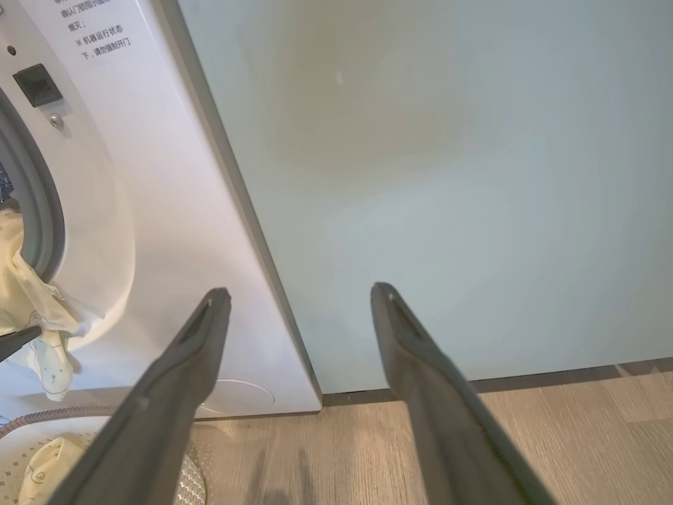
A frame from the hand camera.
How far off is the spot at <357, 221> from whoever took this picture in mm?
258
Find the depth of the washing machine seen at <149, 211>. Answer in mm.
239
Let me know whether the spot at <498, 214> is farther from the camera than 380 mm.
no
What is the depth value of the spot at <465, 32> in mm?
180
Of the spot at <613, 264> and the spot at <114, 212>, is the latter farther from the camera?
no
